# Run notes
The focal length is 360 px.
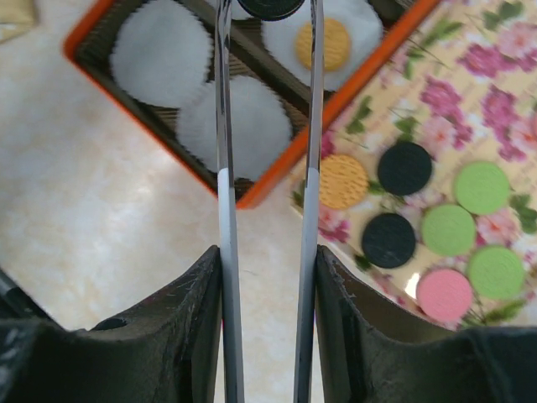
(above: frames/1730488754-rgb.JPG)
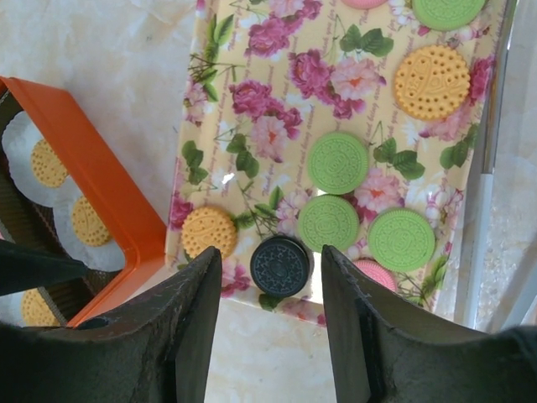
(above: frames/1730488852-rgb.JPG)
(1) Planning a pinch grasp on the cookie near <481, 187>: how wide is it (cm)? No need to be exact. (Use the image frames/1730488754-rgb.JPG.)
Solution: 5
